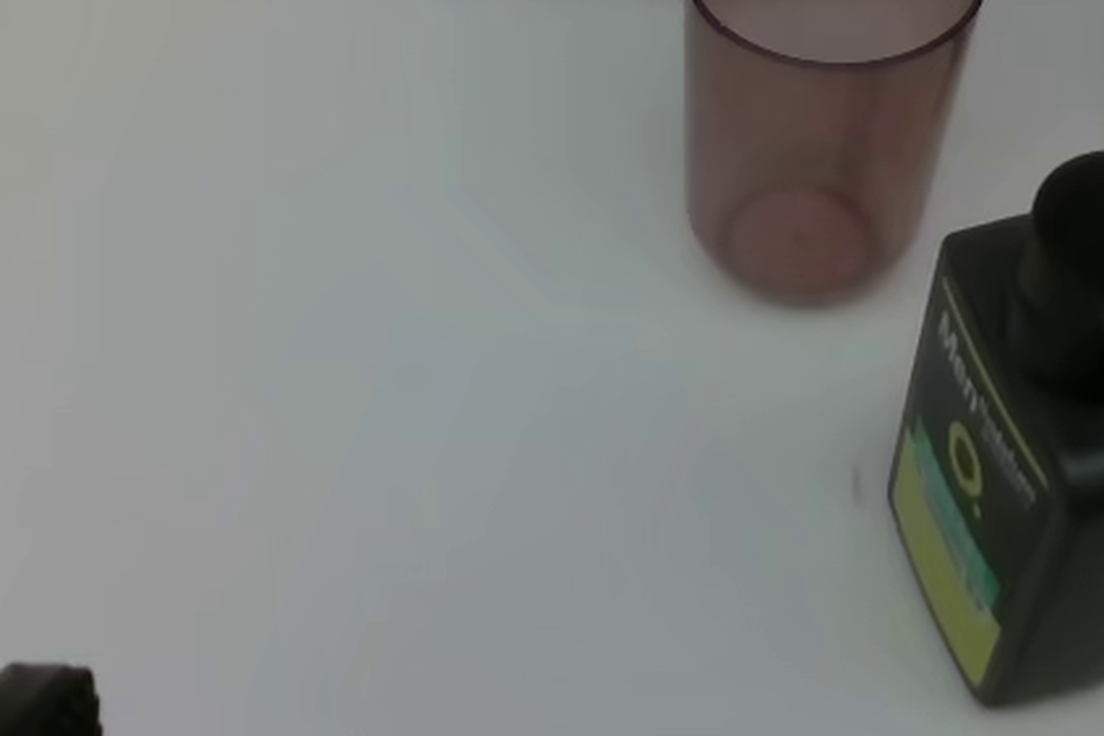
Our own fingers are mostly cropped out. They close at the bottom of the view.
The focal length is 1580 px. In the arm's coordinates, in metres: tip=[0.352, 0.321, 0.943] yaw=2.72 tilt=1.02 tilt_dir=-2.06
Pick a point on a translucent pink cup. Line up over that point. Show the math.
Translucent pink cup: pixel (833, 84)
Spot straight below the gripper: below the image
Error right in the image ≈ 0.068 m
Error up in the image ≈ 0.188 m
Image right, in the arm's axes = (cos(yaw), sin(yaw)) = (cos(2.72), sin(2.72)) = (-0.912, 0.409)
Image up, in the arm's axes = (-sin(yaw), cos(yaw)) = (-0.409, -0.912)
Move = error right × image right + error up × image up = 0.068 × (-0.912, 0.409) + 0.188 × (-0.409, -0.912) = (-0.139, -0.144) m
New position = tip + move = (0.352, 0.321) + (-0.139, -0.144) = (0.213, 0.177) m
Length of the move = √((-0.139)² + (-0.144)²) = 0.200 m
Lined up before the move (within 0.02 m)? 0.200 ≥ 0.02, so no
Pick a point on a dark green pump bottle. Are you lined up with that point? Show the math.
Dark green pump bottle: pixel (1063, 437)
Spot straight below the gripper: below the image
Error right in the image ≈ 0.092 m
Error up in the image ≈ 0.092 m
Image right, in the arm's axes = (cos(yaw), sin(yaw)) = (cos(2.72), sin(2.72)) = (-0.912, 0.409)
Image up, in the arm's axes = (-sin(yaw), cos(yaw)) = (-0.409, -0.912)
Move = error right × image right + error up × image up = 0.092 × (-0.912, 0.409) + 0.092 × (-0.409, -0.912) = (-0.122, -0.046) m
New position = tip + move = (0.352, 0.321) + (-0.122, -0.046) = (0.230, 0.275) m
Length of the move = √((-0.122)² + (-0.046)²) = 0.130 m
Lined up (within 0.02 m)? 0.130 ≥ 0.02, so no
